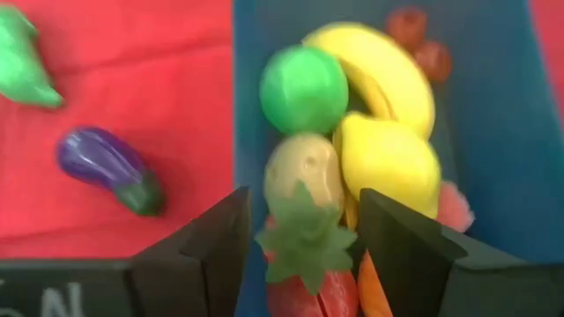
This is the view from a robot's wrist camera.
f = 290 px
Could you work out the full three-part move from my fingertips to the yellow banana located at (387, 71)?
46 mm to the right, 45 mm up and 63 mm forward.

Which vertical adjustment, up or down in the camera picture, aims the jaws straight at the green ball located at (303, 90)?
Up.

Along the approach axis, how far is the green ball located at (303, 90) ahead of the jaws?
Approx. 51 mm.

For alignment with the green leafy cap located at (307, 263), how much vertical motion in the tool frame does the gripper need?
23 mm down.

How far into the scene is the green leafy cap located at (307, 263), counting from the camera?
Approx. 111 mm.

Tell me the gap between the fingertips and the yellow lemon located at (387, 158).
Approx. 48 mm.

